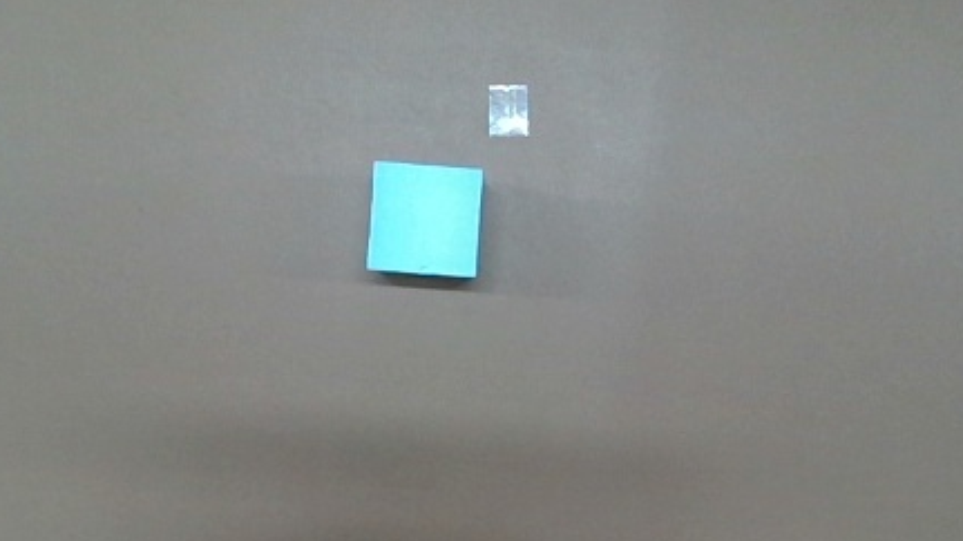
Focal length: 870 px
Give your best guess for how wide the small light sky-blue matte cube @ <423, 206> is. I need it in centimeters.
6.1 cm
